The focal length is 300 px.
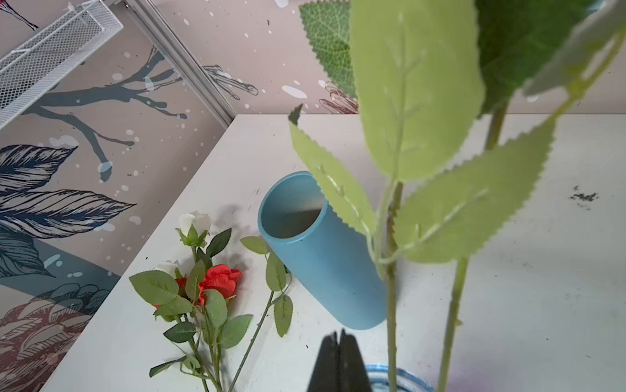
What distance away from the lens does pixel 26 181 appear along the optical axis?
0.612 m

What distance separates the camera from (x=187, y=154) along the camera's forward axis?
84.6 cm

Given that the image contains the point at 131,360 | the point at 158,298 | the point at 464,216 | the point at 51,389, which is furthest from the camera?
the point at 51,389

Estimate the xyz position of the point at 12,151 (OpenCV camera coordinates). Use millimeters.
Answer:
(-535, -77, 592)

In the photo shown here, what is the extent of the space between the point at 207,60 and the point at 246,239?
0.469 meters

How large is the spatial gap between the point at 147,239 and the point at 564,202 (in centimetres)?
85.1

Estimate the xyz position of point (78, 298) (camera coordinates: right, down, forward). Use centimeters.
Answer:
(-49.2, 19.9, 70.3)

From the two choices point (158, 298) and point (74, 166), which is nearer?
point (158, 298)

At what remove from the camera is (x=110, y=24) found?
59.4 cm

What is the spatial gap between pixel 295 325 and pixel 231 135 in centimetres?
52.6

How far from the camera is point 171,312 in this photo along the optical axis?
501mm

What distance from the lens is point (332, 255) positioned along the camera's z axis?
0.276 meters

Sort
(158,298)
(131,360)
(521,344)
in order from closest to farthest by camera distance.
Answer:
(521,344)
(158,298)
(131,360)

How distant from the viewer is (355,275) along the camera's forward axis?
0.310 metres

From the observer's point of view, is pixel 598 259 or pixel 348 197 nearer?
pixel 348 197

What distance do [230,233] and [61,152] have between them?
0.386 meters

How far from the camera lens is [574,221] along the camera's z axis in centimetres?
34.9

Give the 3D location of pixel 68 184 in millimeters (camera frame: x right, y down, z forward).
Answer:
(-490, -24, 659)

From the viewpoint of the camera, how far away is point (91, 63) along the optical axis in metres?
0.656

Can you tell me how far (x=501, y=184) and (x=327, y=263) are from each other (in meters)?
0.209

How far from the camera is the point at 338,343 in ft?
0.291

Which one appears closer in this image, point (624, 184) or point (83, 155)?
point (624, 184)

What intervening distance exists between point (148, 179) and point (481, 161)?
0.828 metres
